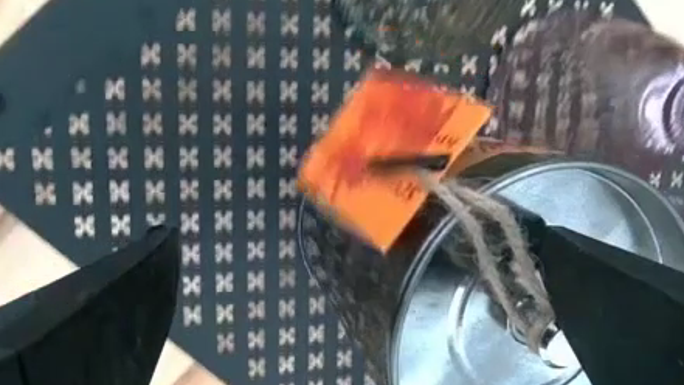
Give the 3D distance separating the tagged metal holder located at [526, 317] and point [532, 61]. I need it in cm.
10.9
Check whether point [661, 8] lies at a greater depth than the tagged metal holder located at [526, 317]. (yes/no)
Yes.
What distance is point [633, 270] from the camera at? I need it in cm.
8.5
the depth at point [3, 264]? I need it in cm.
28.4
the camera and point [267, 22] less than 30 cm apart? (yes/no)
Yes.
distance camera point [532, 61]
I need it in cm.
18.4
